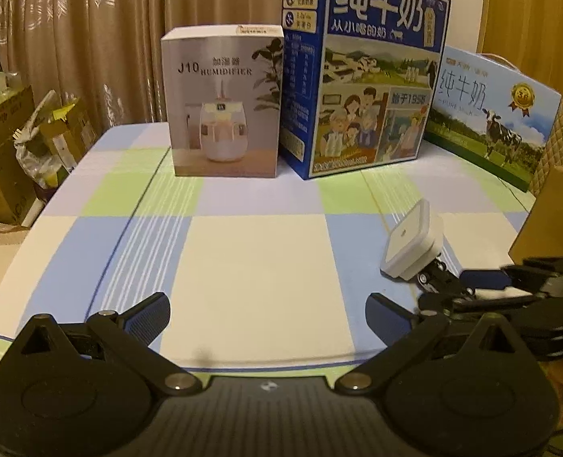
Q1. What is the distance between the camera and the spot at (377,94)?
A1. 34.6 cm

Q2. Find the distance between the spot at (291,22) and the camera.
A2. 29.5 cm

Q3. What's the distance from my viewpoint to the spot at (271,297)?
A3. 24.9 cm

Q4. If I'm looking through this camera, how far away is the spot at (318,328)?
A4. 22.8 cm

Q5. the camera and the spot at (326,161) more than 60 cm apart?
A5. no

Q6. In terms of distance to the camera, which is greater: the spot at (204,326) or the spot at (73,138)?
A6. the spot at (73,138)

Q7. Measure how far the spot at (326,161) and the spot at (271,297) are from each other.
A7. 20.9 cm

